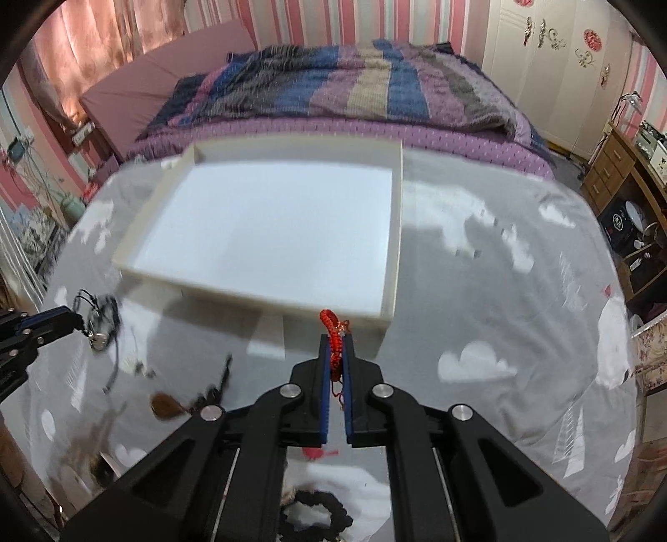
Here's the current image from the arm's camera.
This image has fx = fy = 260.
how far the spot at (219, 330) from the brown pendant @ (165, 407)
A rough figure will do.
97 mm

how far the white tray @ (394, 249) from the grey cloud-print cloth @ (500, 292)
A rough figure will do.
121 mm

how far the spot at (229, 266) from the spot at (271, 281)
A rough figure will do.
53 mm

how far the spot at (241, 380) from the spot at (294, 288)
A rough figure will do.
98 mm

